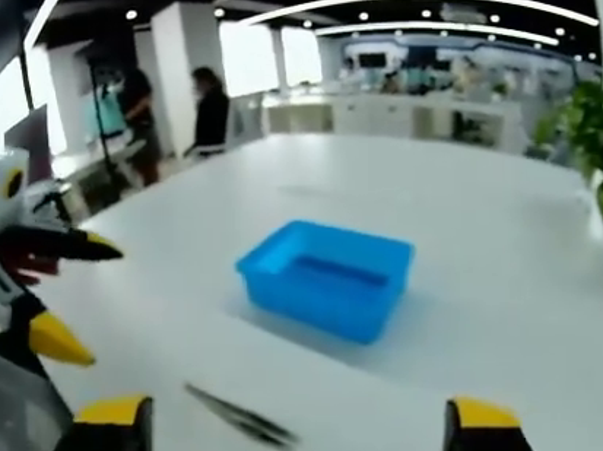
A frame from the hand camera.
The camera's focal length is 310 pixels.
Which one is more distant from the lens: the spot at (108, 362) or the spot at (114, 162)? spot at (114, 162)
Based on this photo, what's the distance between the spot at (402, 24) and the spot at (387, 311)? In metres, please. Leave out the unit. 5.8
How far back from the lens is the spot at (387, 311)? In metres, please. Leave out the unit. 0.3
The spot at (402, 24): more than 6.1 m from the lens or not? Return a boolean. false
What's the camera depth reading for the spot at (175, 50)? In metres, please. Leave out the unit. 3.2
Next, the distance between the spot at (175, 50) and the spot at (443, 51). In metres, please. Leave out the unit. 4.0
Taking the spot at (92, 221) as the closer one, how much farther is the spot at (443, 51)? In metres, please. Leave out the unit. 3.5
